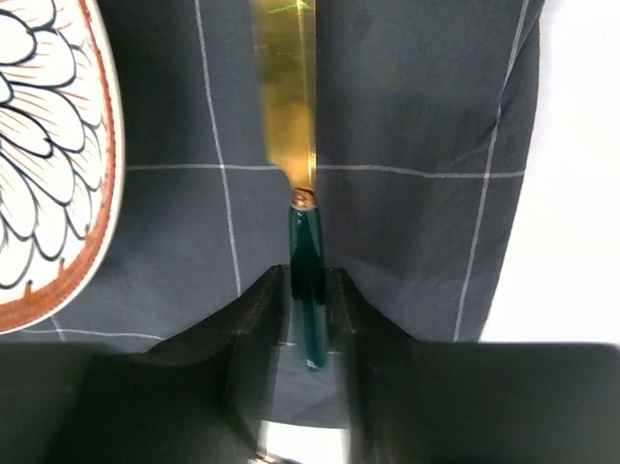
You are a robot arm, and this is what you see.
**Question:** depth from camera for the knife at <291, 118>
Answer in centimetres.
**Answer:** Roughly 11.9cm.

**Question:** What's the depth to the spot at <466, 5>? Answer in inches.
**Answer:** 4.4in, roughly.

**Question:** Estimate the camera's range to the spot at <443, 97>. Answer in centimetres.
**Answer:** It's roughly 12.5cm from the lens.

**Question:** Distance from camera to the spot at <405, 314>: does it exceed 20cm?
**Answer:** Nope

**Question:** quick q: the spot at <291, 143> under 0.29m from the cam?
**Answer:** Yep

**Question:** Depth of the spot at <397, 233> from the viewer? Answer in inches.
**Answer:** The camera is 5.9in from the spot at <397, 233>.

